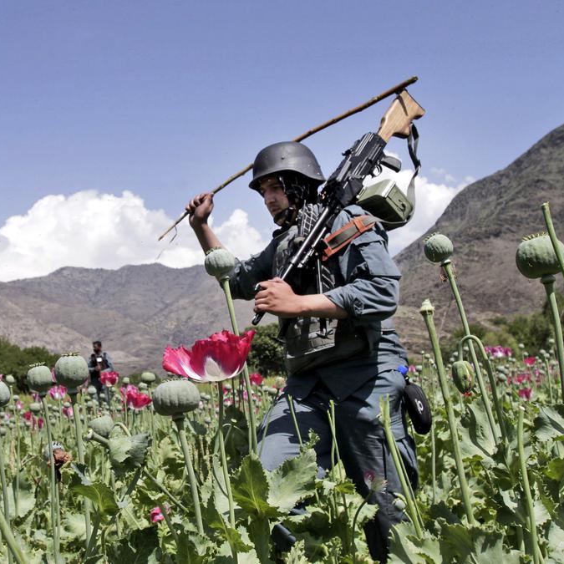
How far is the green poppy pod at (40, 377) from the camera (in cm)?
169.1
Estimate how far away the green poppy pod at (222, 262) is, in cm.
182.1
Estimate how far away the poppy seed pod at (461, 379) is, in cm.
120.2
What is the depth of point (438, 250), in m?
1.71
